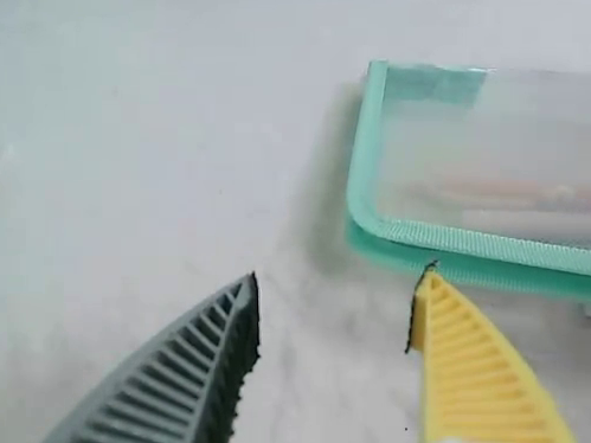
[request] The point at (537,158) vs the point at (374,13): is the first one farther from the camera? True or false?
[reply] False.
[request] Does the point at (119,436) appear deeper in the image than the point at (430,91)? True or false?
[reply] False.
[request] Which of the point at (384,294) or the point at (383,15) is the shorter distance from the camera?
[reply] The point at (384,294).
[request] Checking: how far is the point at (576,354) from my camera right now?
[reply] 210 mm.
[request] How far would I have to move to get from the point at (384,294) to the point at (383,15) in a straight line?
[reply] 195 mm.
